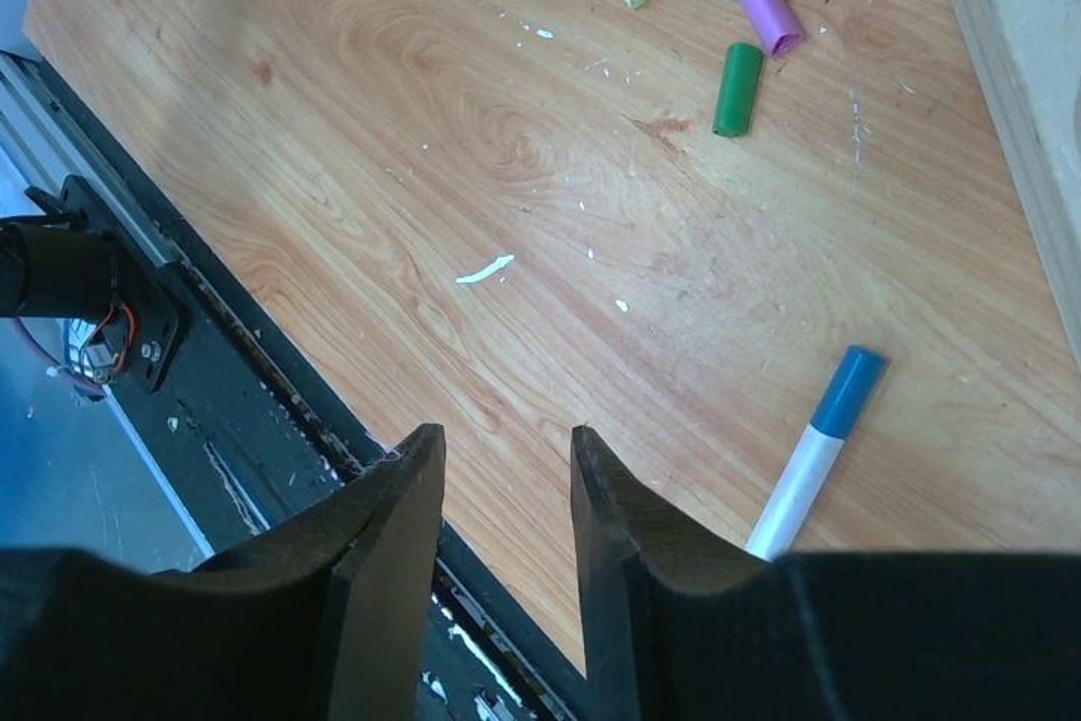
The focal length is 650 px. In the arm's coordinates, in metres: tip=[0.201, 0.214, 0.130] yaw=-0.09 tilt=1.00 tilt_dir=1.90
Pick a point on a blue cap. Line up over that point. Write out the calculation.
Blue cap: pixel (855, 379)
Where the gripper would land: (682, 410)
Gap right in the picture ≈ 0.062 m
Gap up in the picture ≈ 0.014 m
Picture right, in the arm's axes = (cos(yaw), sin(yaw)) = (cos(-0.09), sin(-0.09)) = (0.996, -0.090)
Picture up, in the arm's axes = (-sin(yaw), cos(yaw)) = (0.090, 0.996)
Move = gap right · picture right + gap up · picture up = 0.062 · (0.996, -0.090) + 0.014 · (0.090, 0.996) = (0.063, 0.008) m
Target = tip + move = (0.201, 0.214) + (0.063, 0.008) = (0.264, 0.222) m
Distance to move = √(0.063² + 0.008²) = 0.064 m
Lined up already (within 0.02 m)? 0.064 ≥ 0.02, so no
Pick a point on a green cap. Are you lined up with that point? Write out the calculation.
Green cap: pixel (743, 59)
Where the gripper would land: (682, 410)
Gap right in the picture ≈ 0.027 m
Gap up in the picture ≈ 0.126 m
Picture right, in the arm's axes = (cos(yaw), sin(yaw)) = (cos(-0.09), sin(-0.09)) = (0.996, -0.090)
Picture up, in the arm's axes = (-sin(yaw), cos(yaw)) = (0.090, 0.996)
Move = gap right · picture right + gap up · picture up = 0.027 · (0.996, -0.090) + 0.126 · (0.090, 0.996) = (0.038, 0.123) m
Target = tip + move = (0.201, 0.214) + (0.038, 0.123) = (0.239, 0.337) m
Distance to move = √(0.038² + 0.123²) = 0.129 m
Lined up (within 0.02 m)? 0.129 ≥ 0.02, so no
